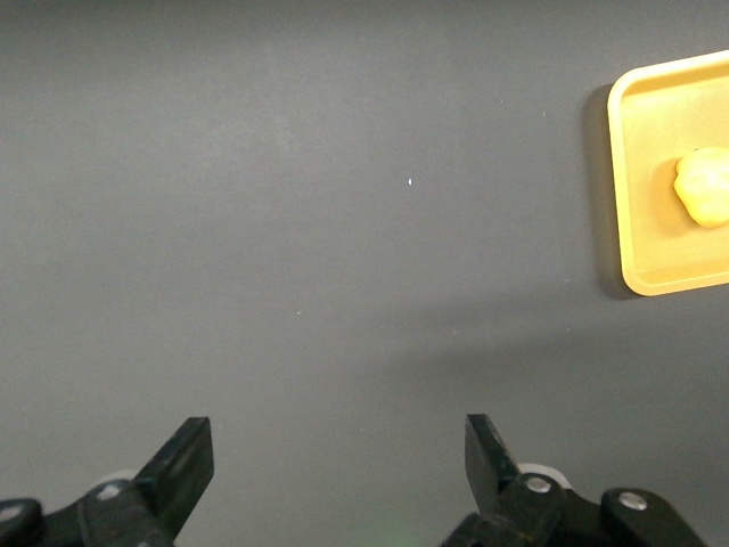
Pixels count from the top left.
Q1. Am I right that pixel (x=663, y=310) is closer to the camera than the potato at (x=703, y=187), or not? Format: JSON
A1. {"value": false}

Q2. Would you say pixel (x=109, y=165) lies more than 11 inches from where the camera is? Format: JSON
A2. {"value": true}

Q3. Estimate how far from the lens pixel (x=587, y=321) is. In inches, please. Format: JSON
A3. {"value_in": 22.4}

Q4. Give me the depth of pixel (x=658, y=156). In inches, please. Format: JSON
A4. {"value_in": 20.8}

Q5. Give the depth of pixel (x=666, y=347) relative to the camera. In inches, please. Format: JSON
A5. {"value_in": 22.5}

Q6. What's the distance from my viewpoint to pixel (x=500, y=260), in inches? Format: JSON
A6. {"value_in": 21.9}

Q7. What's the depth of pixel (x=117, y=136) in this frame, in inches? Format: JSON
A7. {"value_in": 21.2}

